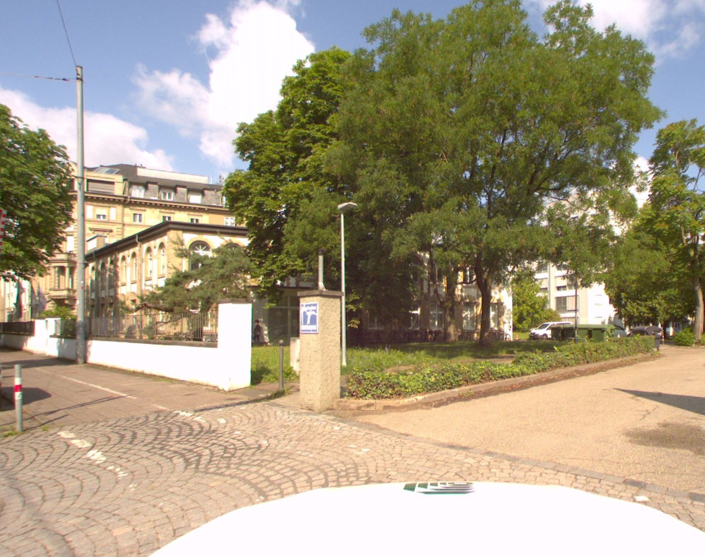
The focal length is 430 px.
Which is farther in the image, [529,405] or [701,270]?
[701,270]

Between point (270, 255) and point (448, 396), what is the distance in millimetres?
20613

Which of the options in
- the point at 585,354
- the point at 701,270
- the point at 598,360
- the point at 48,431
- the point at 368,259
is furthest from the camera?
the point at 701,270

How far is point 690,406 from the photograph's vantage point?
21.0ft

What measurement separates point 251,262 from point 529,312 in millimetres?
37228

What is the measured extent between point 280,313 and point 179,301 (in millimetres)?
8810

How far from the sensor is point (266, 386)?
30.7 ft

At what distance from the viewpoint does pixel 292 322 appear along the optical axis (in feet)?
95.7

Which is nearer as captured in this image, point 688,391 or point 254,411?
point 254,411

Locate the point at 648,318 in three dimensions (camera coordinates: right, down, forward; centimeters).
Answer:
(2912, 370, 3712)

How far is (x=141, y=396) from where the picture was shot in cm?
891

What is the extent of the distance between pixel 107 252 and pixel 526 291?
137 ft

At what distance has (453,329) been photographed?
89.3ft

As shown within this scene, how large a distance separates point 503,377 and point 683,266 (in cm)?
2290

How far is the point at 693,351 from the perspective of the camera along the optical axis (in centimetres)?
2037

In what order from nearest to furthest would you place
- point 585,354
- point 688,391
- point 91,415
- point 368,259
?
point 91,415, point 688,391, point 585,354, point 368,259

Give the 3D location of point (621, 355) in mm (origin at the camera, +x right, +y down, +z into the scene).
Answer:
(10827, 2988, 15253)

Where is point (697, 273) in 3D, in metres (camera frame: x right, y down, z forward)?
(21.73, -0.51, 23.41)

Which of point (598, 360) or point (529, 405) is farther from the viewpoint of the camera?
point (598, 360)

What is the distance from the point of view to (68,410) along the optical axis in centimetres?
786

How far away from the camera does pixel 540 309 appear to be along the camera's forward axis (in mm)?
48154

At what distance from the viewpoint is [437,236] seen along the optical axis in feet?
42.0

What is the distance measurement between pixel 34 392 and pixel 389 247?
9356 millimetres
